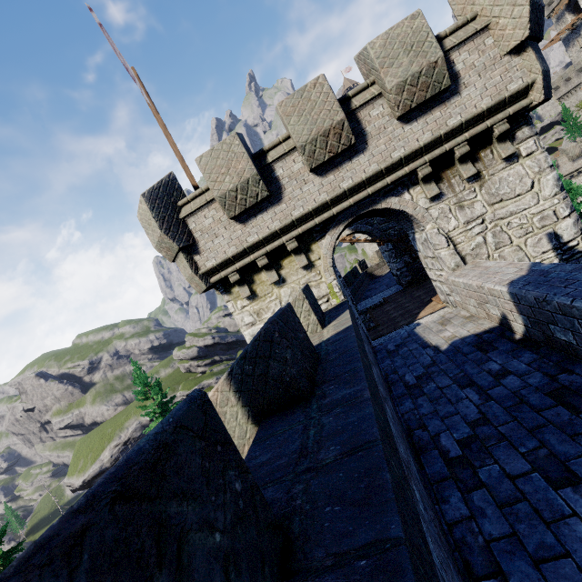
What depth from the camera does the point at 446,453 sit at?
12.5ft

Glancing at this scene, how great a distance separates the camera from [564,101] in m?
60.1

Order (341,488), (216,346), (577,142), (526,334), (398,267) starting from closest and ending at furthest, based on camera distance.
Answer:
(341,488) < (526,334) < (398,267) < (577,142) < (216,346)

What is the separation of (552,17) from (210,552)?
316ft

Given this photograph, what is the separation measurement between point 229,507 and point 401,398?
489 centimetres

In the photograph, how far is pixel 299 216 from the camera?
26.5ft

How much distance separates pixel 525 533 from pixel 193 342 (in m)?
73.6

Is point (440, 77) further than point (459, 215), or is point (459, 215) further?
point (459, 215)

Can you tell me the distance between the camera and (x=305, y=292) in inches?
248

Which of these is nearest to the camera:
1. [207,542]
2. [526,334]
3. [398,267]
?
[207,542]

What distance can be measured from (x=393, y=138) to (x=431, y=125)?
955 millimetres

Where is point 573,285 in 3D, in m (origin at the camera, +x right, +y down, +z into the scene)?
(3.93, -0.08, 4.05)

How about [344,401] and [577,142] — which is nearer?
[344,401]

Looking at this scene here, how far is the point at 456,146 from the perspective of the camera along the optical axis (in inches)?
293

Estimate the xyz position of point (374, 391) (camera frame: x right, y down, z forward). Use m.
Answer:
(0.90, 1.09, 3.15)

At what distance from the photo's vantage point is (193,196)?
8.53 metres

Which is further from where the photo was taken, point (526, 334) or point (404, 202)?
point (404, 202)

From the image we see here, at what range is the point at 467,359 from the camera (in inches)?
220

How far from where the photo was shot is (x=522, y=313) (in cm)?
497

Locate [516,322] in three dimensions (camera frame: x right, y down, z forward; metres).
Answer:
(4.13, 0.57, 5.32)

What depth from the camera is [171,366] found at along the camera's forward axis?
77.1 metres

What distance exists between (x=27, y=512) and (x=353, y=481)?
109512 millimetres

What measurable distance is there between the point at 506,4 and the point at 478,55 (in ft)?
3.18
